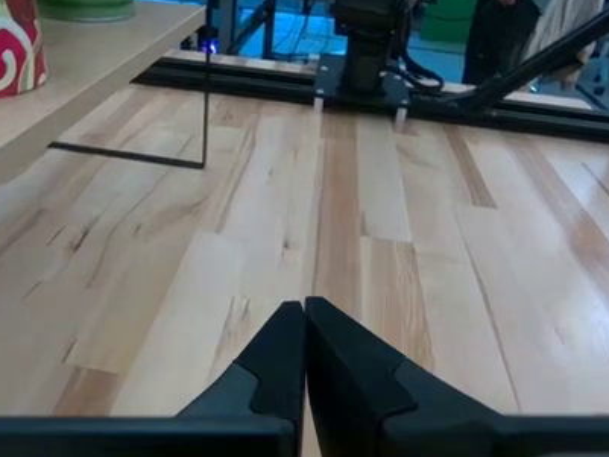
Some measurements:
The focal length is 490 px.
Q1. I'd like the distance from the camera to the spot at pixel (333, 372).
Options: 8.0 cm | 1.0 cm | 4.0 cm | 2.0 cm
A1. 8.0 cm

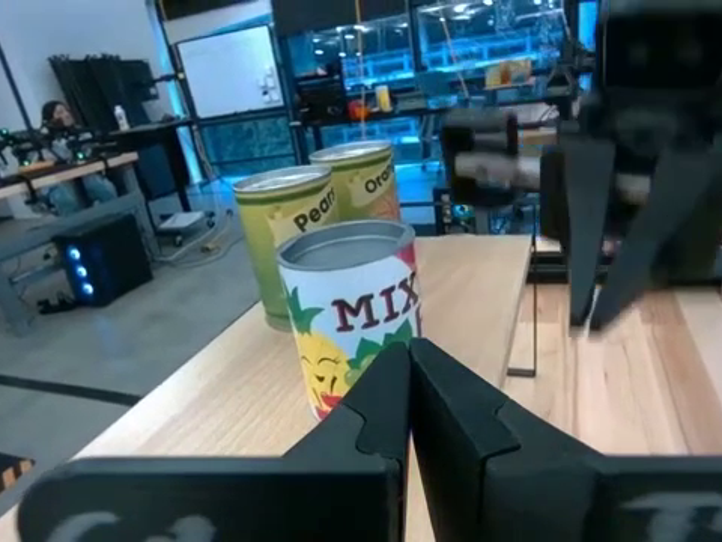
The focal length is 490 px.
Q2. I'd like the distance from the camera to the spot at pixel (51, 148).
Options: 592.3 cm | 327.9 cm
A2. 327.9 cm

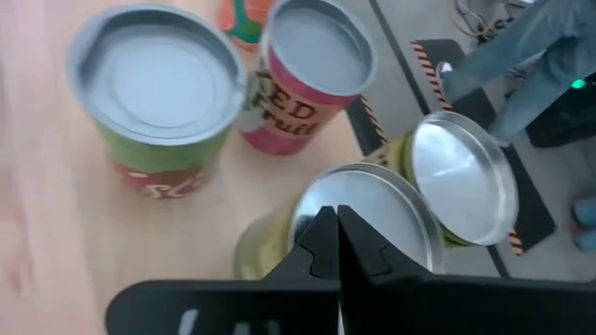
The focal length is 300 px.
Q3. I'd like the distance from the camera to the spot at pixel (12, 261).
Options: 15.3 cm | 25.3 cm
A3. 25.3 cm

